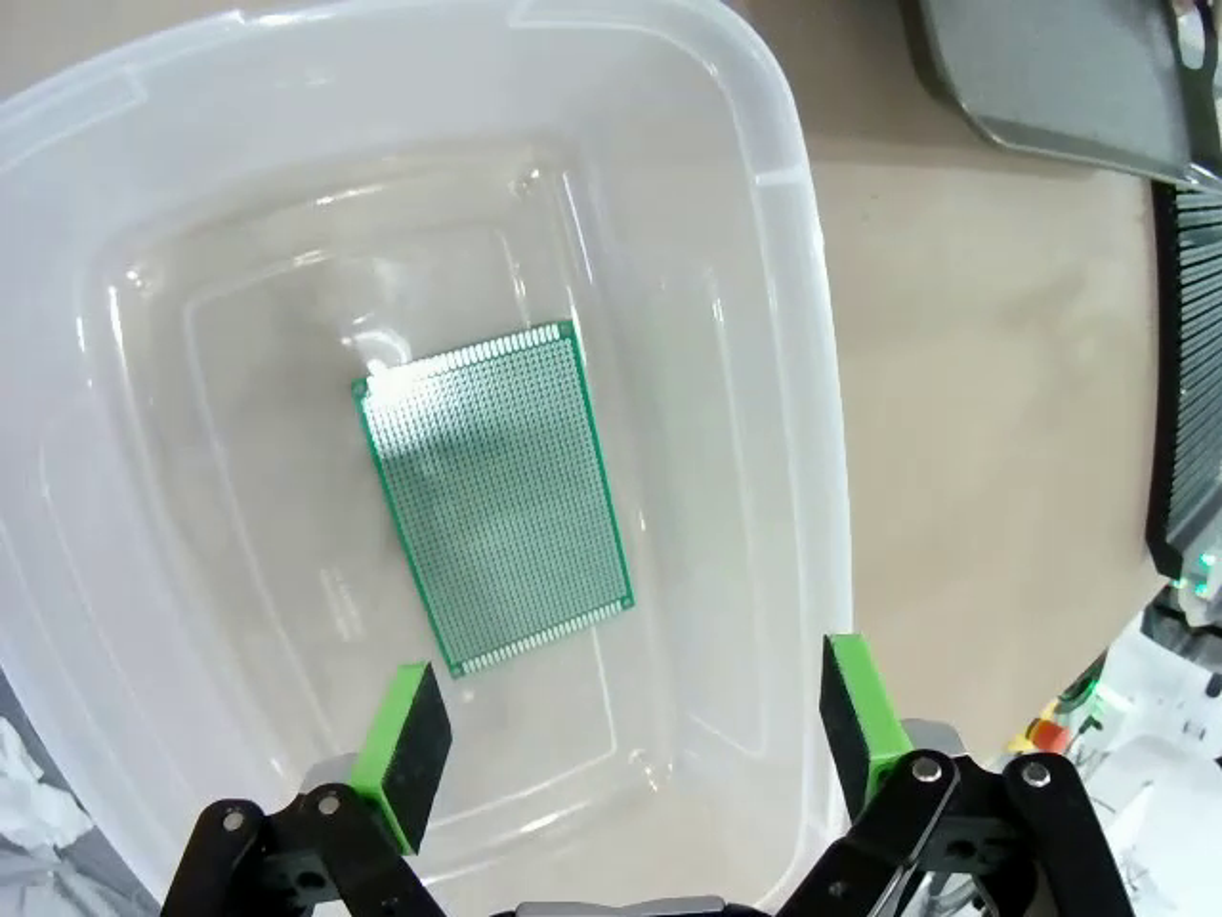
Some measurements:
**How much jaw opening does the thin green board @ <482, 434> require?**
approximately 8.1 cm

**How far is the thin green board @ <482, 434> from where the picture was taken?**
approximately 24.4 cm

